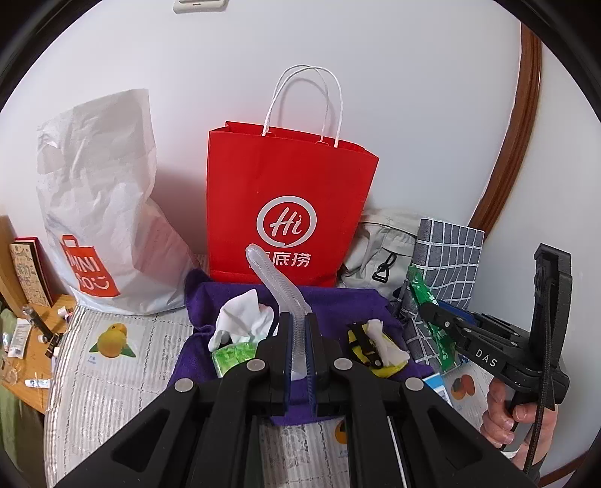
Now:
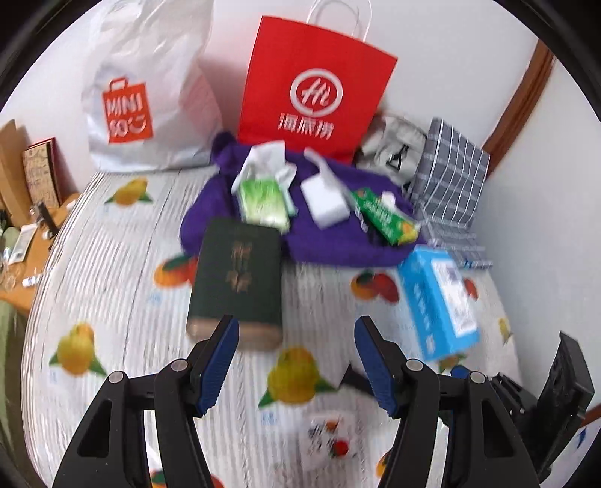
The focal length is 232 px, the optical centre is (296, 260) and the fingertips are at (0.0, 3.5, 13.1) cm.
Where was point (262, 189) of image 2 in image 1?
[236, 355]
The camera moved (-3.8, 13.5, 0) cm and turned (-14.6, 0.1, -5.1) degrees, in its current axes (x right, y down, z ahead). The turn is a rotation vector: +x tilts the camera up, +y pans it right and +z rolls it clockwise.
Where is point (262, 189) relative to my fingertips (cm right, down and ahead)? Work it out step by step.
Match in image 1: (236, 355)
Lens distortion: too large to triangulate
Estimated depth ≈ 28.5 cm
Right of the camera ≈ -4.4 cm
Down from the camera ≈ -9.2 cm
From the fingertips = (right, down, depth) − fingertips = (-4.4, -9.2, 28.5) − (0.0, 3.5, 13.1) = (-4.4, -12.7, 15.4) cm
Between the fingers? no
